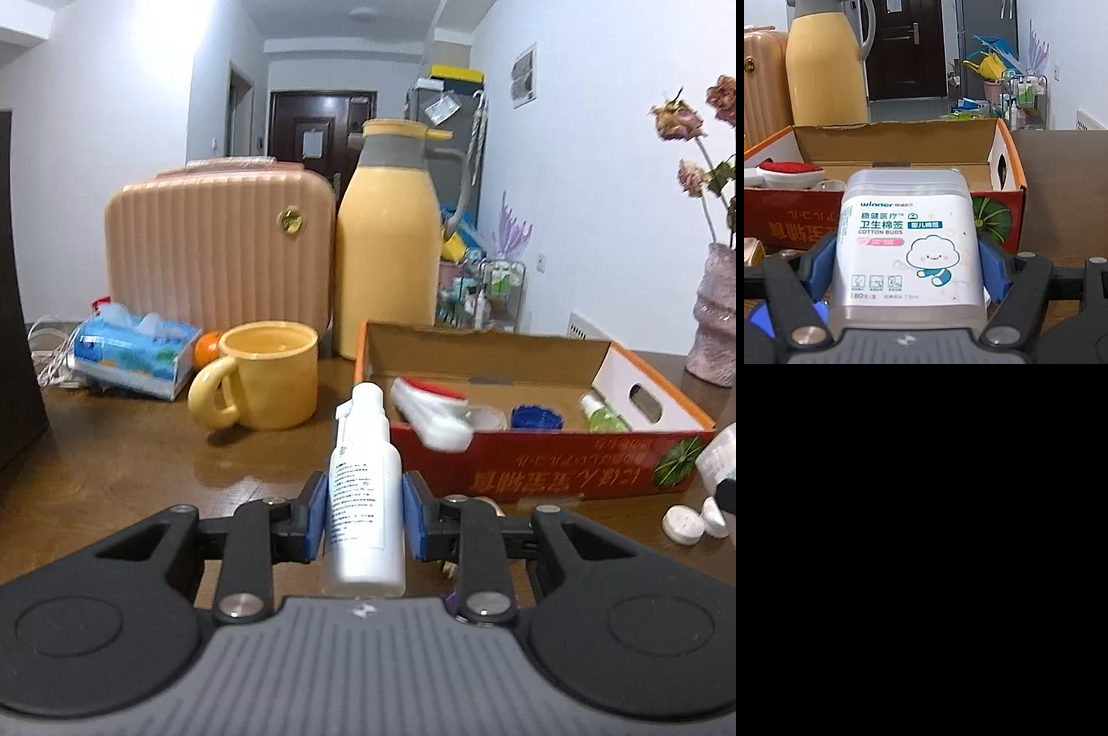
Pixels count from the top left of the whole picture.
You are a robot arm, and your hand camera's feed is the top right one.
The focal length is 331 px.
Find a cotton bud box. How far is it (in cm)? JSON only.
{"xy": [909, 240], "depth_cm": 12.2}
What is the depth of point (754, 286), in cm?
8.6
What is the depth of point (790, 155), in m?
0.50
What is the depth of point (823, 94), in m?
0.54
